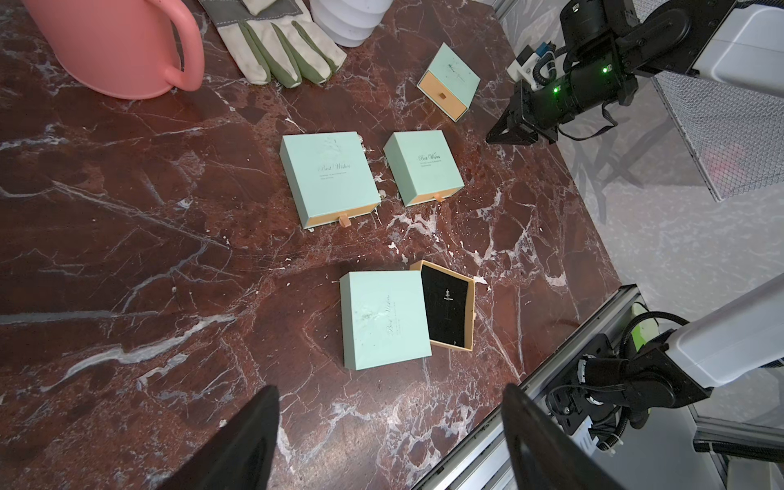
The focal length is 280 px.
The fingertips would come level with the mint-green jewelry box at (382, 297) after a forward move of 18.3 cm.
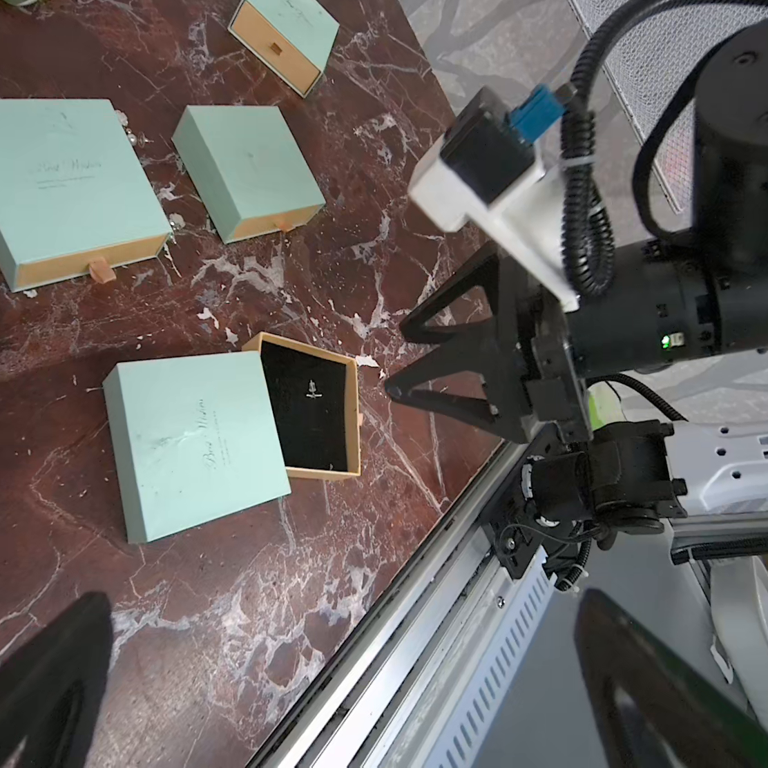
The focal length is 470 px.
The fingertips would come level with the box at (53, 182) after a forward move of 21.7 cm.
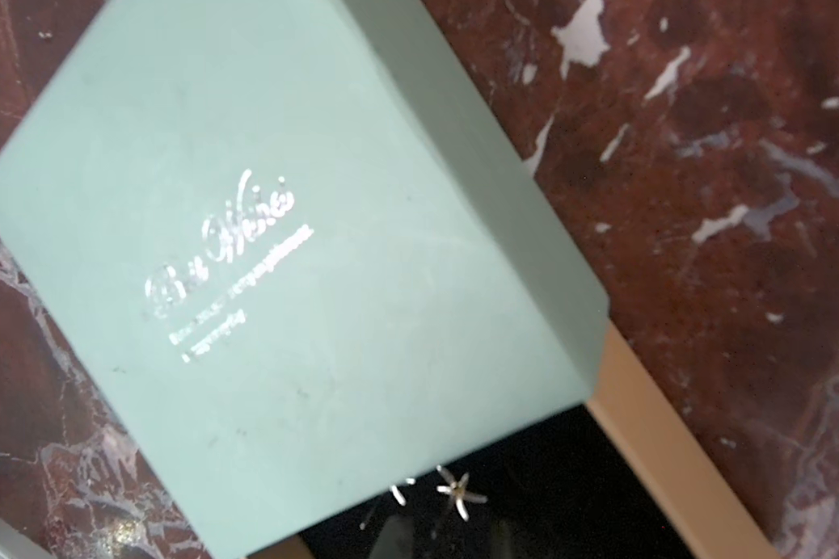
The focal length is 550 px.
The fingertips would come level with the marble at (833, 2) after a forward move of 3.2 cm.
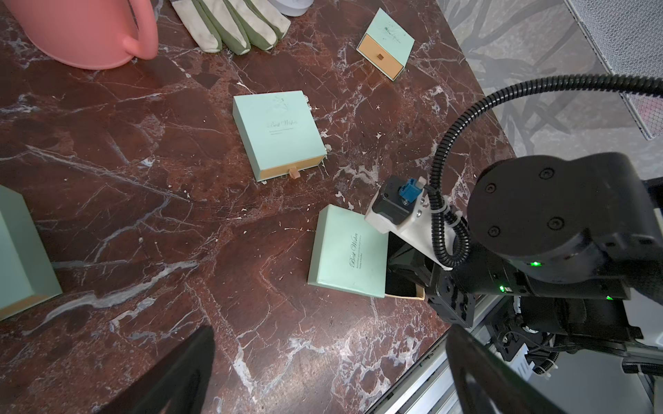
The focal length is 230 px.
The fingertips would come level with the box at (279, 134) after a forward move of 23.2 cm.
